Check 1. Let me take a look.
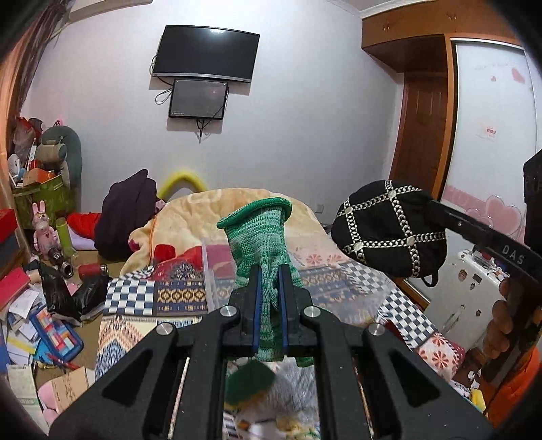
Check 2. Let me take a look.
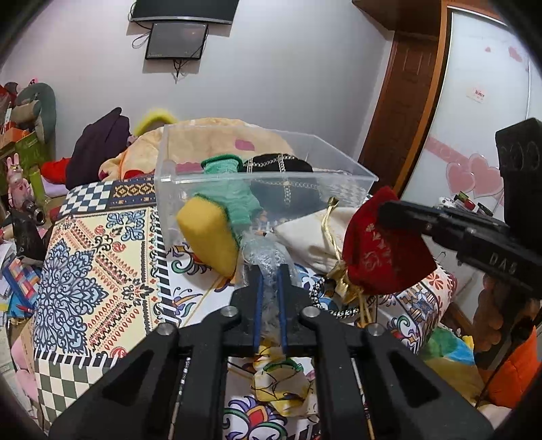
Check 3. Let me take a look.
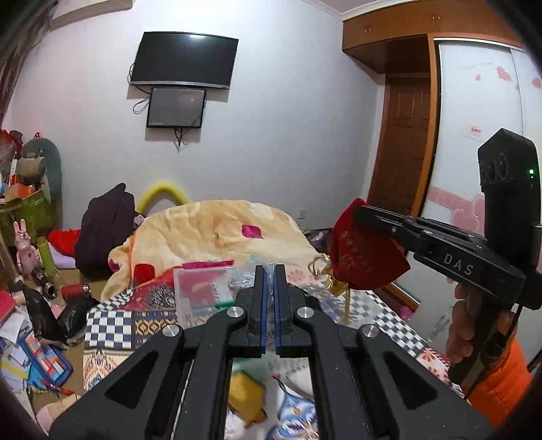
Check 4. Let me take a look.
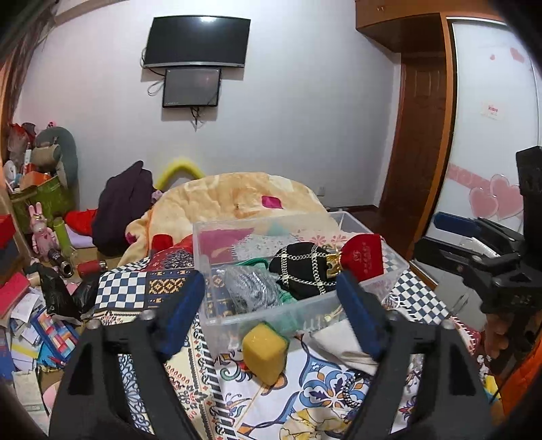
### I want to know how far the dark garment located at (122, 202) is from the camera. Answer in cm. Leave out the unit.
64.5

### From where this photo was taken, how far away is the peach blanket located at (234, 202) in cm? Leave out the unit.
78.2

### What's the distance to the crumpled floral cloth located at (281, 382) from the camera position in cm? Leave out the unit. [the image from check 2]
9.5

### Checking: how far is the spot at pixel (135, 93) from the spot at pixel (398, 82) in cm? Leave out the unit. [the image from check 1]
266.2

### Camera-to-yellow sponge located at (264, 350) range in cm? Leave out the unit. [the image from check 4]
13.9

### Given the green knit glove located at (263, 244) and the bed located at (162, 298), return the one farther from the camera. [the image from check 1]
bed

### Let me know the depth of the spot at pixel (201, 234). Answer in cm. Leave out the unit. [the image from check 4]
27.4

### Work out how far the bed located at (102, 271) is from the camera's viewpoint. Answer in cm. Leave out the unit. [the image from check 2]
13.8

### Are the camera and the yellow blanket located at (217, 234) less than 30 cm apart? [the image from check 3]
no

